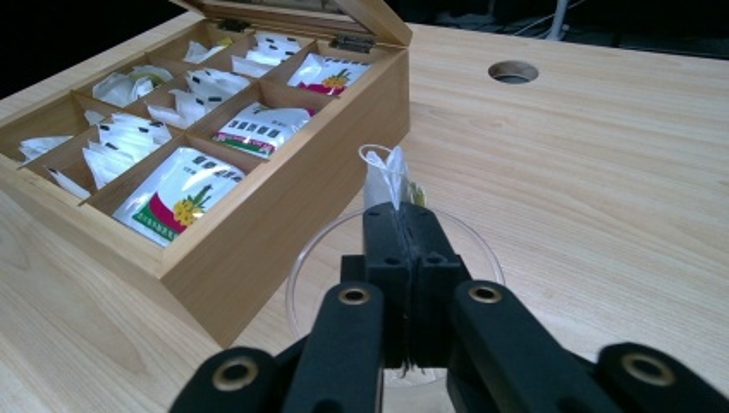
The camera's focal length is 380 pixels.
Quick one: the spot at (695, 30) or the spot at (441, 205), which is farther out from the camera?
The spot at (695, 30)
Farther one, the spot at (494, 215) or the spot at (251, 205)?
The spot at (494, 215)
How much further away from here is the spot at (172, 183) than the spot at (208, 210)?
3.2 cm
Estimate the camera's range to the spot at (317, 195).
23.7 cm
Measure the straight-line distance from the spot at (441, 205) to the spot at (172, 183).
17.3 cm
